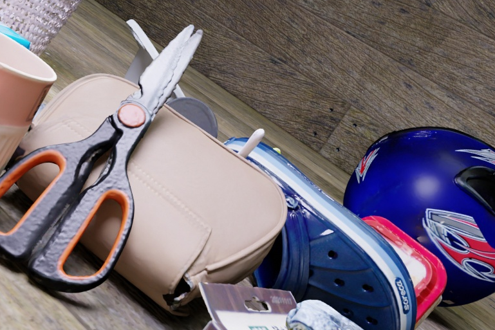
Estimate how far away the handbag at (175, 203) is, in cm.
45.9
